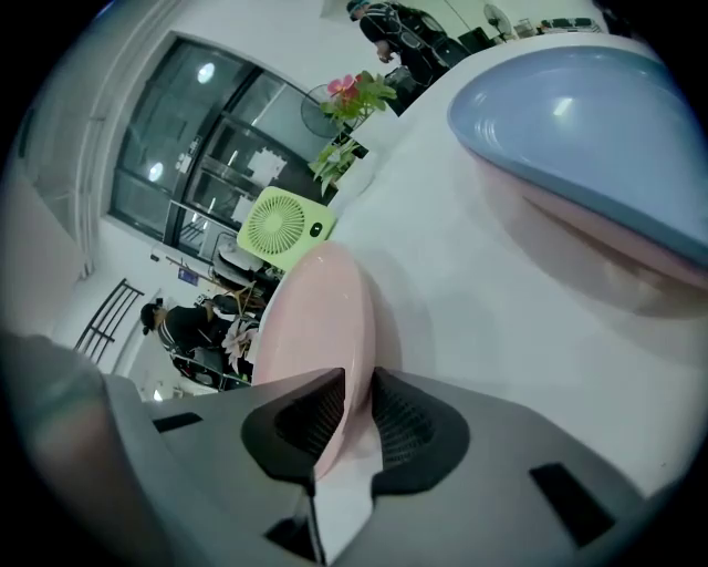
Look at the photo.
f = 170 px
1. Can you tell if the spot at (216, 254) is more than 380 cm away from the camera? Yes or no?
No
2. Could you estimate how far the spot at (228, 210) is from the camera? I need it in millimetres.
Roughly 2570 mm
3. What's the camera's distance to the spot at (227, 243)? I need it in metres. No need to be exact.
Roughly 2.64 m
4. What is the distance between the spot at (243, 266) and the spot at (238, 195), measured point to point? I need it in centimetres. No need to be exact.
Roughly 134 cm
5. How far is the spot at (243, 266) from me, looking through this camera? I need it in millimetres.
Roughly 2682 mm
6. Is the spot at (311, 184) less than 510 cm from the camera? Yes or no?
Yes
